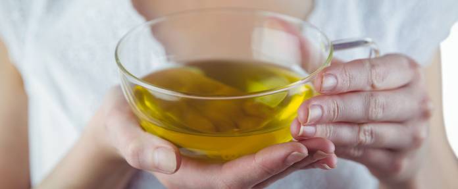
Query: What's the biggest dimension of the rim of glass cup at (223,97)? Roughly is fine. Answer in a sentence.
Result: The physical length of the rim of glass cup at (223,97) comes to roughly 10 cm.
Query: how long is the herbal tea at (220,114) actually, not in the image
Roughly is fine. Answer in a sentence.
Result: Along its longest axis, the herbal tea at (220,114) measures 9 cm.
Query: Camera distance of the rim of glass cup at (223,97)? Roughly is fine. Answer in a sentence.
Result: The camera sees the rim of glass cup at (223,97) at a depth of 32 cm.
